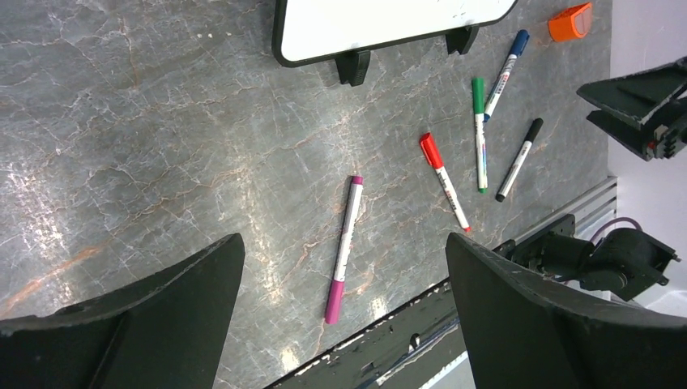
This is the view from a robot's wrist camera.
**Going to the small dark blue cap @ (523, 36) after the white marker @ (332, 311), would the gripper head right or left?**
right

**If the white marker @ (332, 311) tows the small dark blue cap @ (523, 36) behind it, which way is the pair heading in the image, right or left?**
left

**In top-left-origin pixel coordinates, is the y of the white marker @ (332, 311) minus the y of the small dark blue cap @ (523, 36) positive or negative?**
positive

